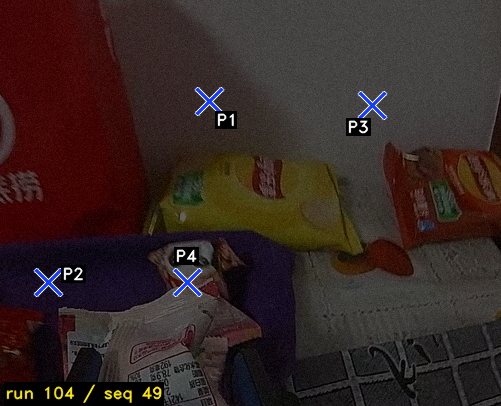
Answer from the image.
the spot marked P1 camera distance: 38.1 cm
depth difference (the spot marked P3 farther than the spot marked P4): 17.4 cm
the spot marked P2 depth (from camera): 29.0 cm
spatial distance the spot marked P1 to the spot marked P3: 18.1 cm
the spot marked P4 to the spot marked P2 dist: 14.8 cm
